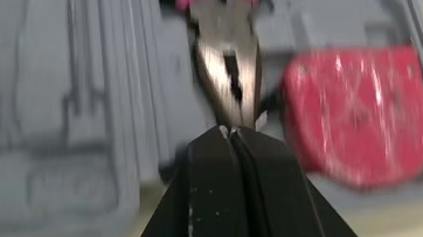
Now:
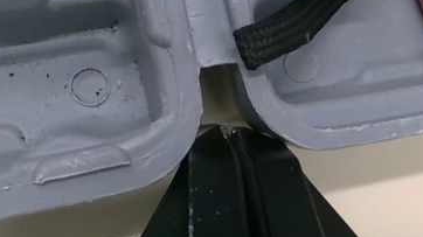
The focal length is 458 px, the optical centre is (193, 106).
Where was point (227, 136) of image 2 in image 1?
on the gripper
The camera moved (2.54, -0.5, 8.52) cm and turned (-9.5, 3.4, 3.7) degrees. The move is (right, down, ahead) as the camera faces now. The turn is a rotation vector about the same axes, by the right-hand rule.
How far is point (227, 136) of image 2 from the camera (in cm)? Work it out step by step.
Match in image 1: it moves with the camera, so can't triangulate
Depth by eye ~ 8.6 cm
